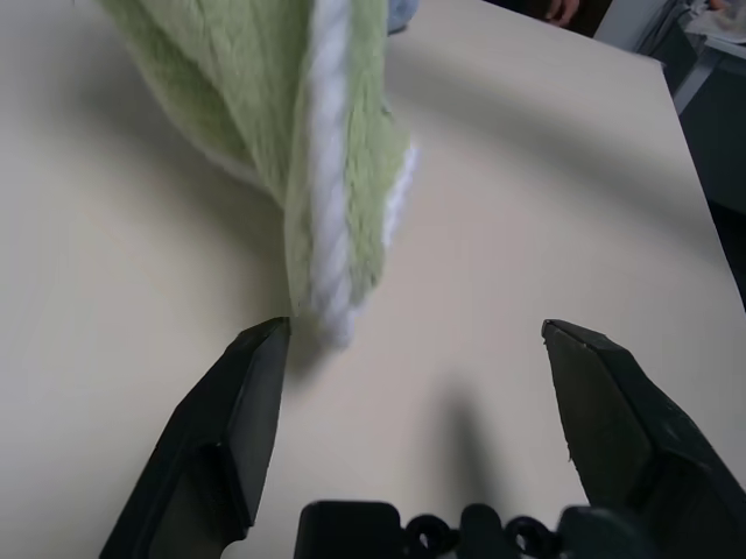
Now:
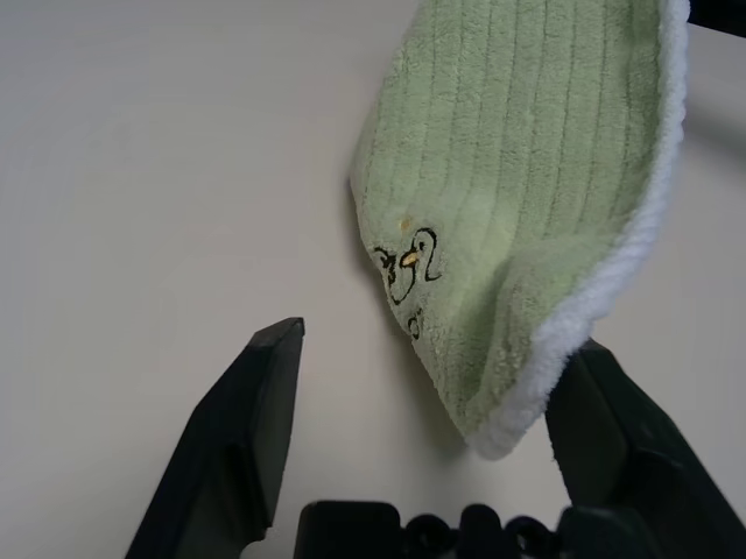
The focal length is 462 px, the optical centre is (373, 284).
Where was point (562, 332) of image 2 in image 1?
moved
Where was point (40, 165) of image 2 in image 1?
out of view
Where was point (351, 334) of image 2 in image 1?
out of view
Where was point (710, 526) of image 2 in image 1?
on the gripper
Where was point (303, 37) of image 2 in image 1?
out of view
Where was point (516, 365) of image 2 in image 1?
moved
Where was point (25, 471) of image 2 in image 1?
out of view
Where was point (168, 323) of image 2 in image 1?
out of view
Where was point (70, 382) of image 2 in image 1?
out of view
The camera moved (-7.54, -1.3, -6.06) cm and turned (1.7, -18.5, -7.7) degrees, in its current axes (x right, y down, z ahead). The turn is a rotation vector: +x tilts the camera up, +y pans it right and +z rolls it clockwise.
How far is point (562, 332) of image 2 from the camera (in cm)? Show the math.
Same point in image 1: it moved, so can't triangulate
Depth by eye: about 10.3 cm
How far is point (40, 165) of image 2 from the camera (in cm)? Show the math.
Same point in image 1: out of view, so can't triangulate
Depth by eye: about 25.6 cm
